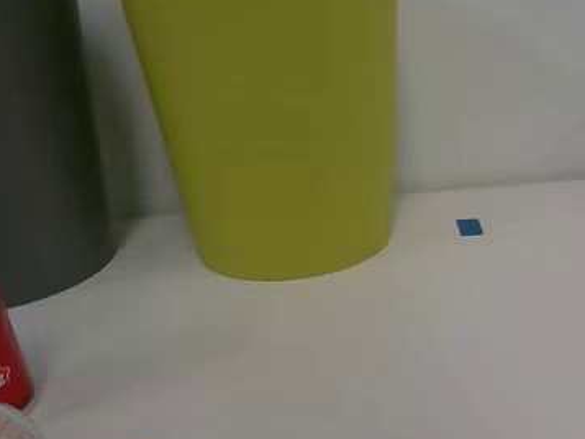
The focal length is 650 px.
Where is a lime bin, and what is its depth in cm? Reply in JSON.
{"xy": [272, 92], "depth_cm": 40.2}
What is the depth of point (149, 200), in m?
0.612
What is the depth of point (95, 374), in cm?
37.0
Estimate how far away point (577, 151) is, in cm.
62.6
